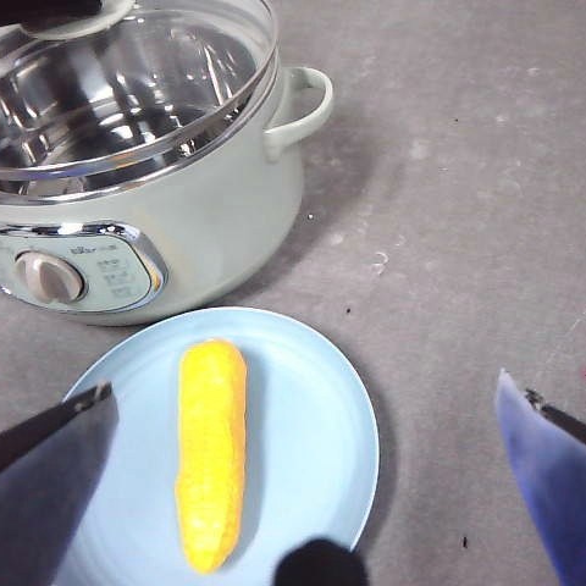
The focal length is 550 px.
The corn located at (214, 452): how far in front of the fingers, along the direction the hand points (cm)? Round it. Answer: Roughly 13 cm ahead of the tips.
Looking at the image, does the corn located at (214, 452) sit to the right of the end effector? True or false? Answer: False.
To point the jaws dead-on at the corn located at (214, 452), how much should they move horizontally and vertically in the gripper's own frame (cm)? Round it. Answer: To line the gripper up with the corn located at (214, 452) in its own frame, it should move 5 cm to the left and 12 cm down.
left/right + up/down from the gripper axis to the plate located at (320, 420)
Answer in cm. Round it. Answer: Move 1 cm to the right and 13 cm down.
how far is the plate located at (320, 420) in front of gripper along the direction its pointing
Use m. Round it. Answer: About 0.17 m along the axis.
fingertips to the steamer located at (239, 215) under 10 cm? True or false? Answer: False.
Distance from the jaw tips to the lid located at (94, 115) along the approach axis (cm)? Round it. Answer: 37 cm along the approach axis.
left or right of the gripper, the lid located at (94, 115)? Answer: Left.
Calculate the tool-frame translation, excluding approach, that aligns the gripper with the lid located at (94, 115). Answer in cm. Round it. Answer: The in-plane displacement from the gripper axis to the lid located at (94, 115) amounts to 18 cm to the left and 4 cm up.
